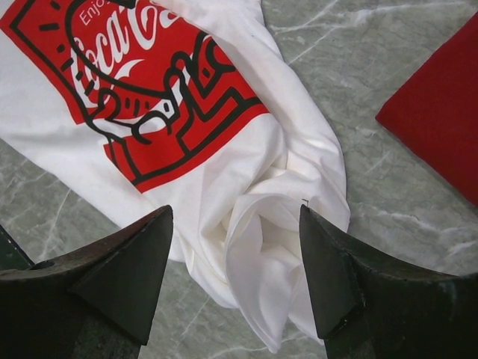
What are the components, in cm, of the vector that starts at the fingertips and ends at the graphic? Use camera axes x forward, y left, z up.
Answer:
(14.7, 10.1, 12.1)
